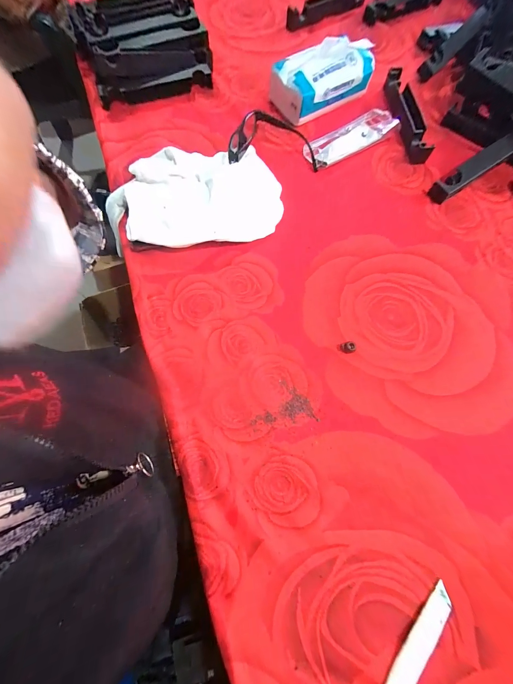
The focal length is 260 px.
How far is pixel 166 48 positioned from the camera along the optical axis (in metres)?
0.461

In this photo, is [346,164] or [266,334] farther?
[346,164]

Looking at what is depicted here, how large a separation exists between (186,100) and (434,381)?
614 mm

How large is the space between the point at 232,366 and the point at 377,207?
329mm

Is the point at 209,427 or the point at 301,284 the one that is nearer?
the point at 209,427

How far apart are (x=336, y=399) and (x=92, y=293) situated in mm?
677

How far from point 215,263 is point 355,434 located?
291mm

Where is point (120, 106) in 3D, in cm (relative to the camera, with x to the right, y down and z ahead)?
(-24.4, -42.4, 47.5)

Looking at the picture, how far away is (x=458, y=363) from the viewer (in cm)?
33.6

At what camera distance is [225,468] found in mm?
292

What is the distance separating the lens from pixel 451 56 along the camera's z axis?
1.582ft

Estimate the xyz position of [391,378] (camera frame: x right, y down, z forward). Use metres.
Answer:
(0.172, 0.046, 0.337)

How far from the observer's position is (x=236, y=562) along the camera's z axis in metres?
0.270

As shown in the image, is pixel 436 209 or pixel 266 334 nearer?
pixel 266 334

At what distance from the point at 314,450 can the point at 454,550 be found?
6.74 inches

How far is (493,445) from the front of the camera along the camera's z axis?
12.16 inches

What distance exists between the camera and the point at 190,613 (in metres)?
0.502

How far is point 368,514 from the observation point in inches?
11.38

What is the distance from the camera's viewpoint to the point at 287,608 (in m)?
0.257

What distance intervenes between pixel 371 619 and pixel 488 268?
0.456m

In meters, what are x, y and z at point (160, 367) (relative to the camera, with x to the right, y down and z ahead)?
(-0.122, 0.032, 0.334)
